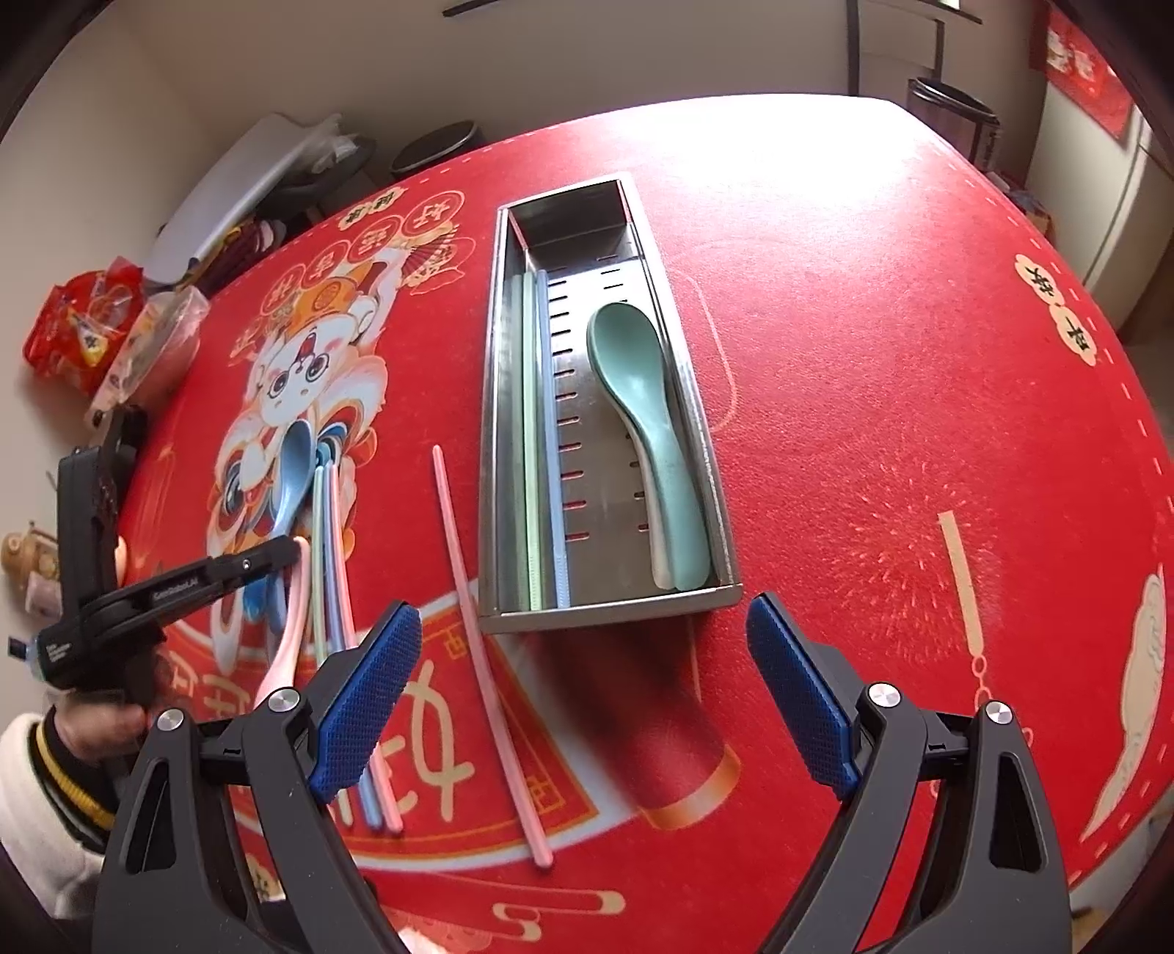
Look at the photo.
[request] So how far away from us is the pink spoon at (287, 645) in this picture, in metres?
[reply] It's 0.220 metres away.
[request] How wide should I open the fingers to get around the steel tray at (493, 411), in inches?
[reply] 3.7 inches wide.
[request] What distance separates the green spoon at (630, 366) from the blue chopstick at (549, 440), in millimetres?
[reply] I'd say 55 millimetres.
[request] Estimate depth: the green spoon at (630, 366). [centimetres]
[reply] Approximately 21.7 centimetres.
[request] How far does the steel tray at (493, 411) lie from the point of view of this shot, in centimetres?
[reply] The steel tray at (493, 411) sits about 20.2 centimetres away.
